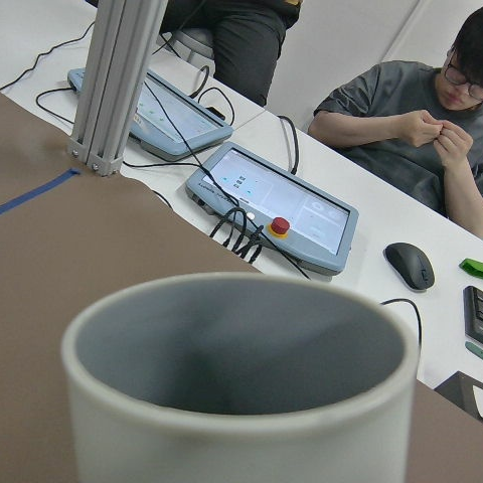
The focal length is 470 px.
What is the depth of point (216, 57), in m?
1.45
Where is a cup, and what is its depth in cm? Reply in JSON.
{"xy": [209, 377], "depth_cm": 15.5}
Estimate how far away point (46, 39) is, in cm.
105.5
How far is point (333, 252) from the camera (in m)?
0.78
